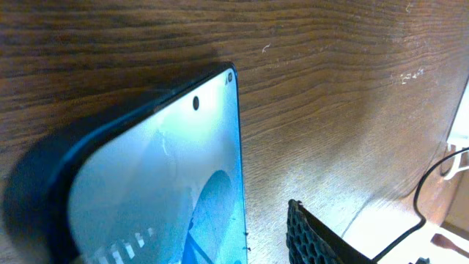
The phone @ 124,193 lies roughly 0.04m from the fingertips.
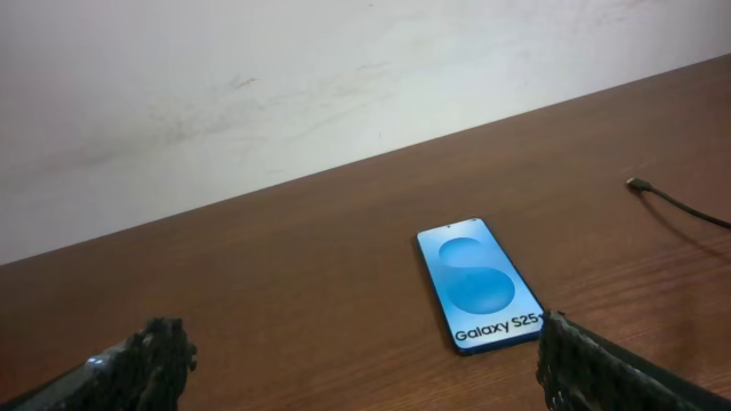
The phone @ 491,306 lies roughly 0.24m from the fingertips.
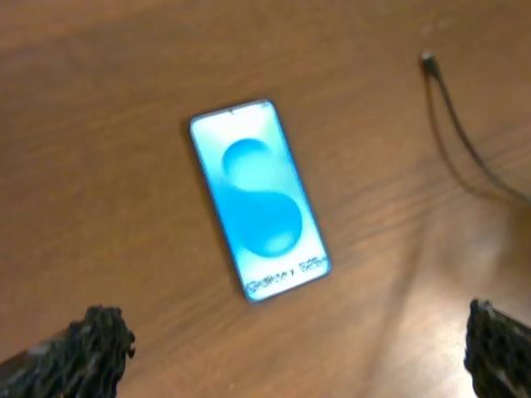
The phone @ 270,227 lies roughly 0.21m from the fingertips.
